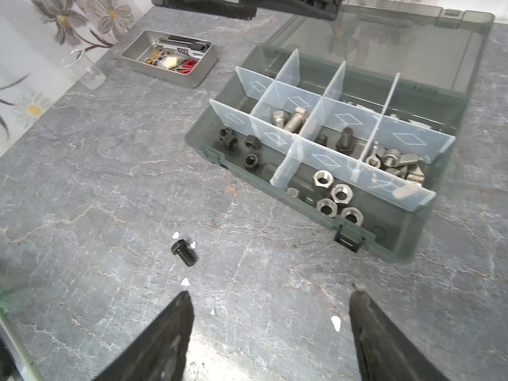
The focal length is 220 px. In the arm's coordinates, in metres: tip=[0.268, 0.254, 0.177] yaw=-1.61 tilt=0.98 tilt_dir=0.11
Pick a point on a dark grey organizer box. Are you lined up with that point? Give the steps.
Dark grey organizer box: pixel (206, 139)
Where the gripper would land if lowered vertically: (300, 308)
Offset right in the image: about -0.125 m
Offset up in the image: about 0.210 m
Image right, in the arm's axes = (cos(yaw), sin(yaw)) = (cos(-1.61), sin(-1.61)) = (-0.039, -0.999)
Image up, in the arm's axes = (-sin(yaw), cos(yaw)) = (0.999, -0.039)
Move = offset right * image right + offset up * image up = -0.125 * (-0.039, -0.999) + 0.210 * (0.999, -0.039) = (0.215, 0.117) m
Target = tip + move = (0.268, 0.254) + (0.215, 0.117) = (0.483, 0.371) m
Length of the move = sqrt(0.215^2 + 0.117^2) = 0.245 m
Lined up (within 0.02 m)? 0.245 >= 0.02, so no
